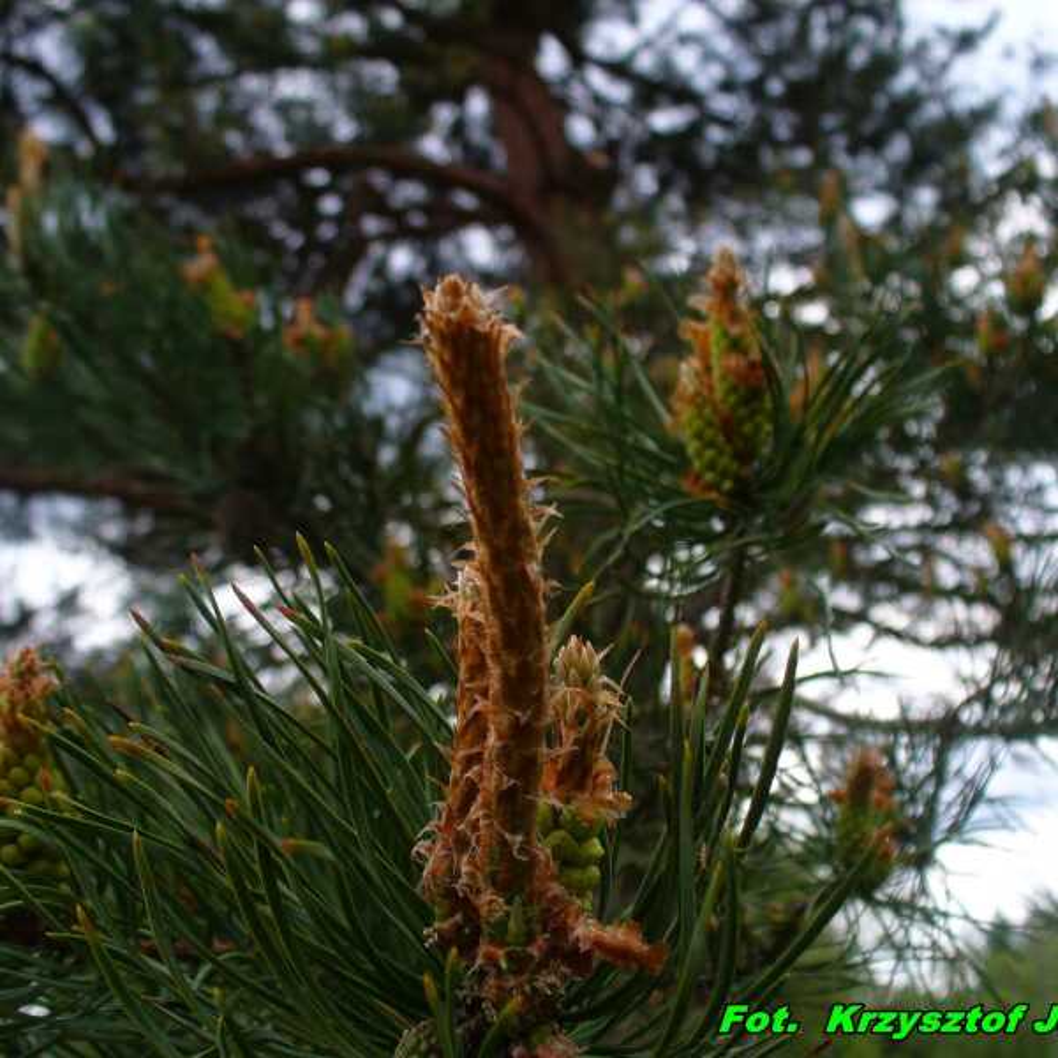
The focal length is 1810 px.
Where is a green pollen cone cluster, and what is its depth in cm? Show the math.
Position in the image: (722, 387)
Edge pixels: (722, 498), (723, 251)
Apparent size = sqrt((723 - 722)^2 + (498 - 251)^2) = 247 px
True size ≈ 4.4 cm
Distance = focal length * true size / apparent size = 1810 * 4.4 / 247 = 32.2 cm
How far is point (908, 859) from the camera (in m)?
0.340
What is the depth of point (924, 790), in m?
0.351
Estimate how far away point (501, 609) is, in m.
0.189
